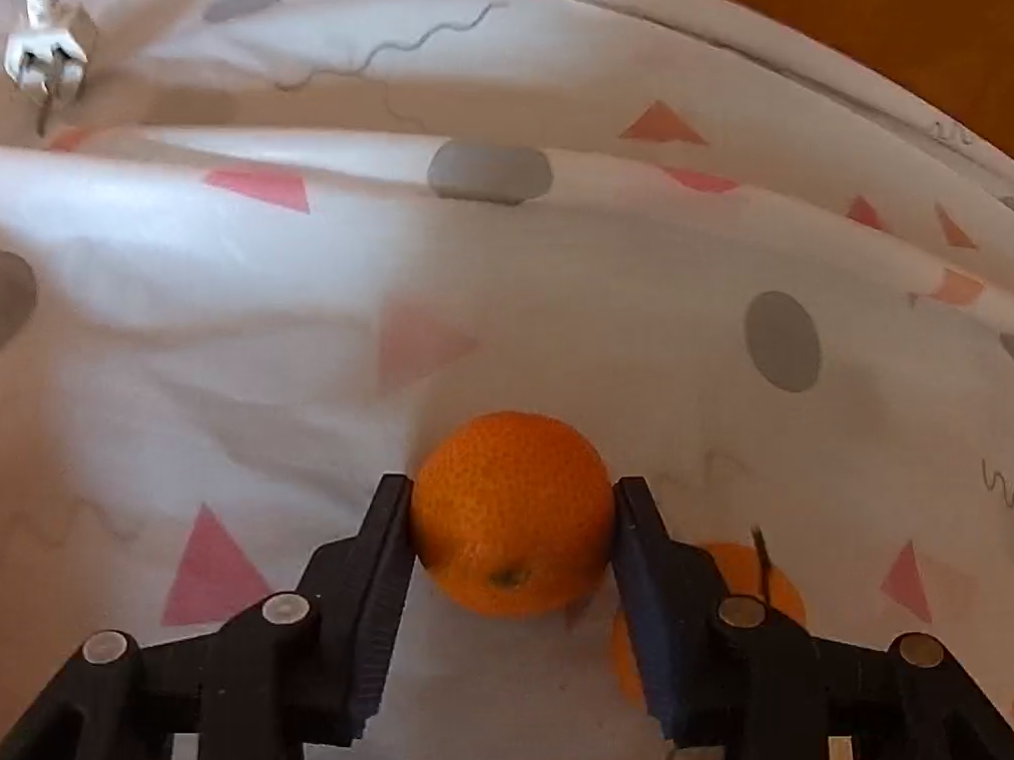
Would the orange at pixel 512,512 go between two walls 5 cm apart? Format: JSON
Answer:
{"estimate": true}
Depth estimate for the orange at pixel 512,512, please. Use cm. Format: JSON
Answer:
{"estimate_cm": 9.7}
